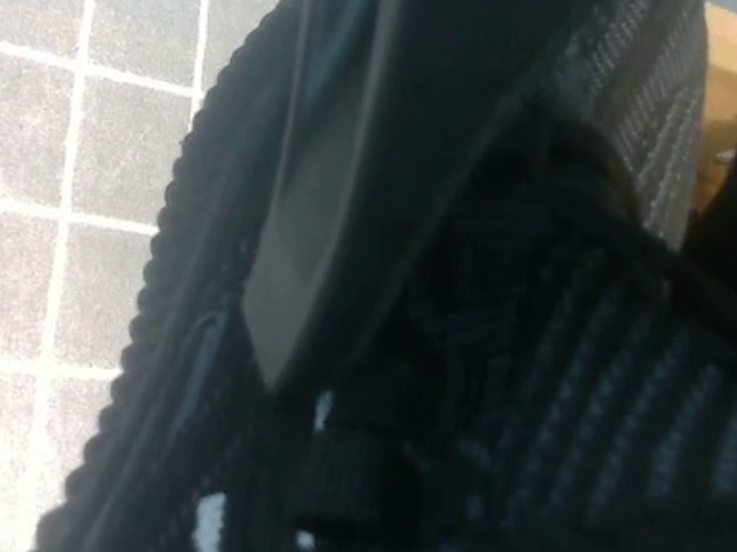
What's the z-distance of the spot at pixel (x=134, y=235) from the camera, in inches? 14.6 inches
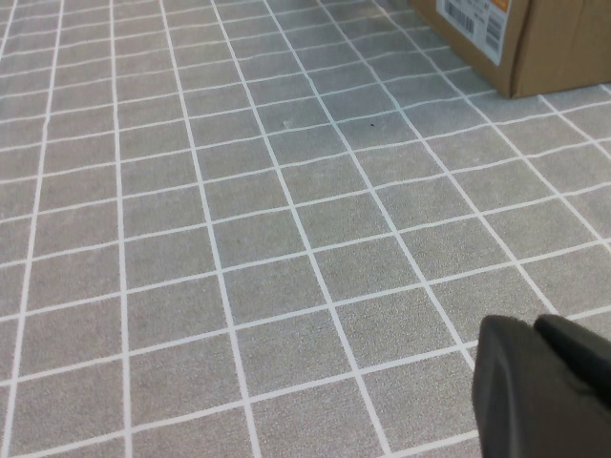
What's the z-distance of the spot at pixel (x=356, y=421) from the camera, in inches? 9.2 inches
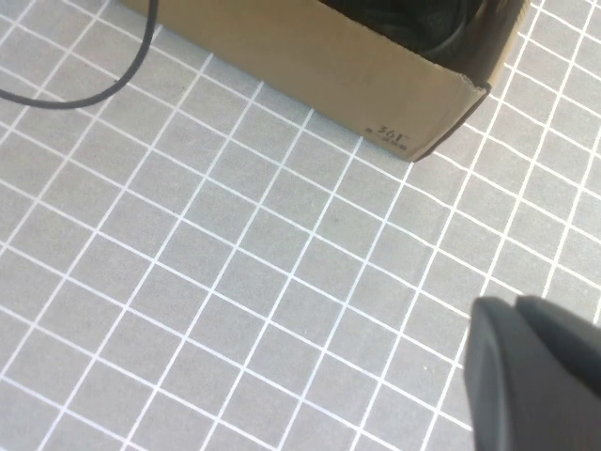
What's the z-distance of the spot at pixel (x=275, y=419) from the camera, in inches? 15.9 inches
